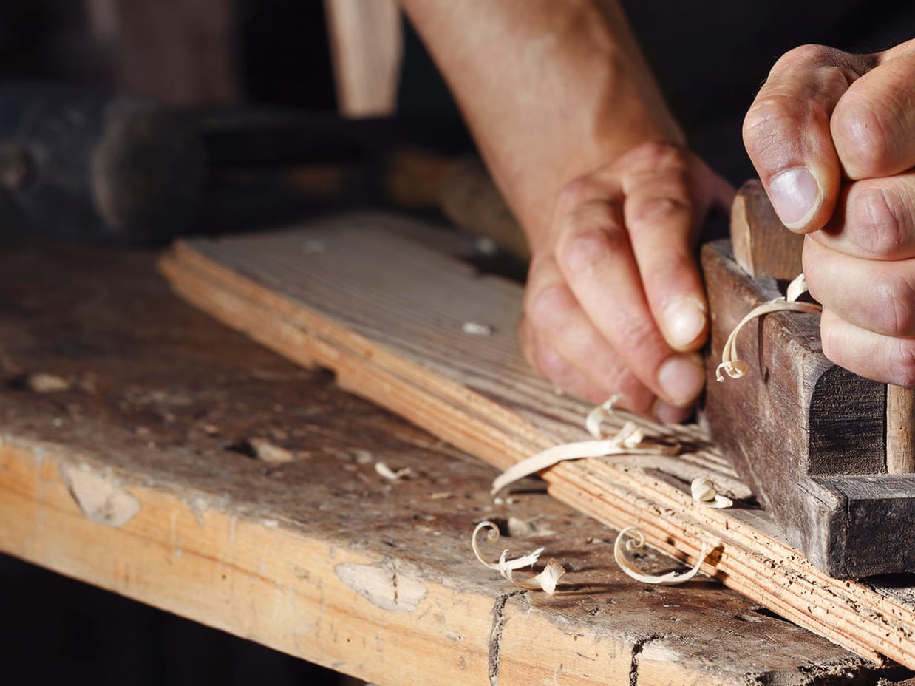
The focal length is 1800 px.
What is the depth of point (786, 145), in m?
0.480
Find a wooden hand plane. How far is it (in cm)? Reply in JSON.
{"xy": [857, 432], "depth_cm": 52.2}
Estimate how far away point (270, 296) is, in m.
0.830
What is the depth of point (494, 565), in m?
0.569
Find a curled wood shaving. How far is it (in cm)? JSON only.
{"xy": [584, 448], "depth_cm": 62.6}
